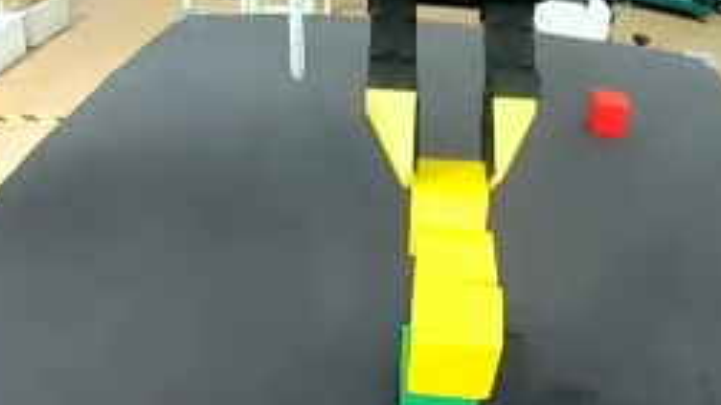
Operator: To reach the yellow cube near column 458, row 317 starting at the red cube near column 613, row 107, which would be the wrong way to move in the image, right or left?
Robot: Right.
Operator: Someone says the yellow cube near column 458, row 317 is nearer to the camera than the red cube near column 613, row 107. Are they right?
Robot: Yes.
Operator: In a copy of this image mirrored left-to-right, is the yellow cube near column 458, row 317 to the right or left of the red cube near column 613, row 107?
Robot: Right.
